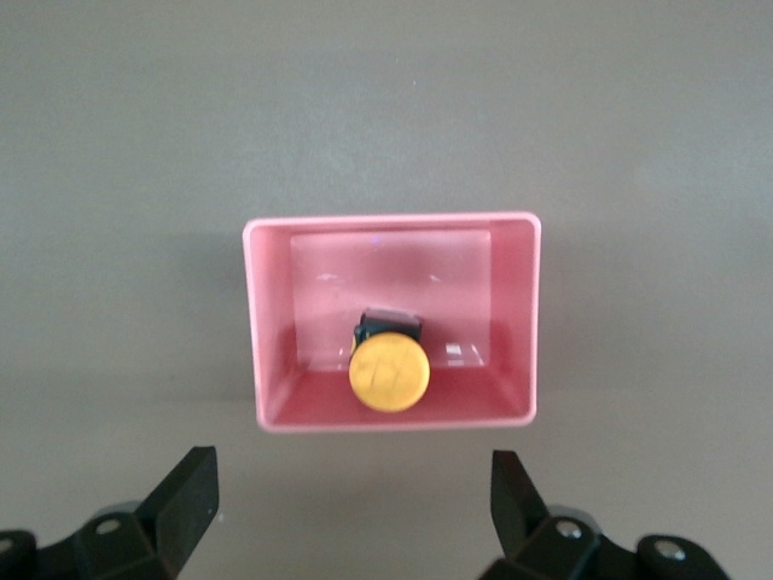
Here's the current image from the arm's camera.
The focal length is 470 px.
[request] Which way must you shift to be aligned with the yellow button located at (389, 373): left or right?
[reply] I'd say right.
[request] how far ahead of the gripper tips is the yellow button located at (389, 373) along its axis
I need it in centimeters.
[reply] Looks like 6.3 centimeters.
